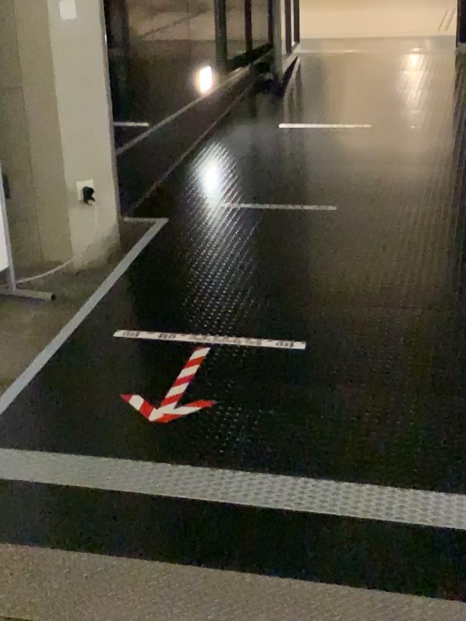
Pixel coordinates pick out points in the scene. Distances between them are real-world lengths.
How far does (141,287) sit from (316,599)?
6.86 ft

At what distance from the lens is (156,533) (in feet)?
8.78

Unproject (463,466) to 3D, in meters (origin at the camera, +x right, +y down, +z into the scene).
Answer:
(0.65, 0.44, 2.86)

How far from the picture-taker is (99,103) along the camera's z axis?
4.70 metres

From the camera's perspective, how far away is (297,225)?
4.75m

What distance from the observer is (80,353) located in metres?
3.64

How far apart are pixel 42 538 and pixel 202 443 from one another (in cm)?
58

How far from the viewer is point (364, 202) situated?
4.94 meters

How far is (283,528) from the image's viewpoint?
8.76 ft

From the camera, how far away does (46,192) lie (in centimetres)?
463

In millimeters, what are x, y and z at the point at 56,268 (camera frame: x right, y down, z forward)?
(-830, -199, 4724)

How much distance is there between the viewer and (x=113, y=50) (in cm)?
480

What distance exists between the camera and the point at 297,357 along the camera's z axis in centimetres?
347

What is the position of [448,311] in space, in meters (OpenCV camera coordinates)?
(0.81, 0.00, 3.78)
